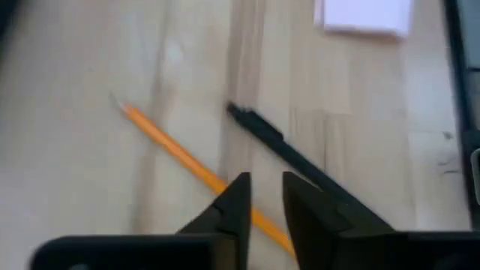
Operator: Forward gap along the tool axis between gripper tips and the black pen at column 292, row 158, in m? Return JSON.
Robot: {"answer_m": 0.052}
Operator: How far to the left or right of where the gripper is pointing is the black pen at column 292, row 158, in m? Return JSON. Count right as positive.
Robot: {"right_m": 0.024}
Operator: Compared with the jaws, is the orange pencil at column 181, row 153 on the left or the right? Return JSON.
Robot: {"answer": "left"}
Operator: How much approach distance remains between the fingertips and the orange pencil at column 181, row 153, in m? Return JSON.
Robot: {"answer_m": 0.043}
